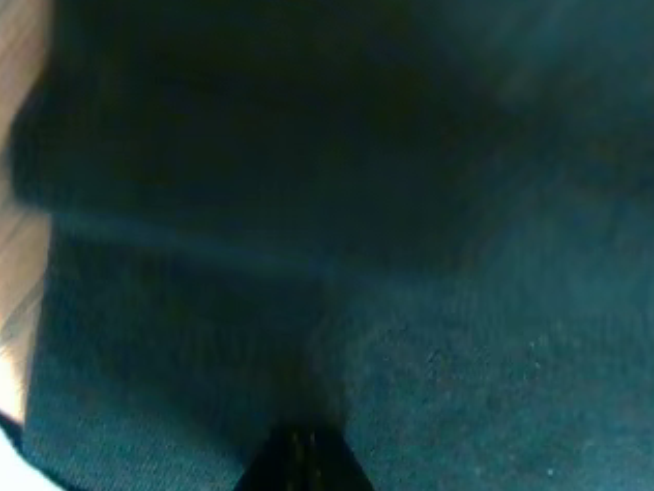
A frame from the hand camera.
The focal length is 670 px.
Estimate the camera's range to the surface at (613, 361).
8.6 centimeters
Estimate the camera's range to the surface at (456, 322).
8.2 centimeters
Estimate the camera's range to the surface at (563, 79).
6.4 centimeters
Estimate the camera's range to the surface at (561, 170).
7.0 centimeters
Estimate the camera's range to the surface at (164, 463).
9.7 centimeters
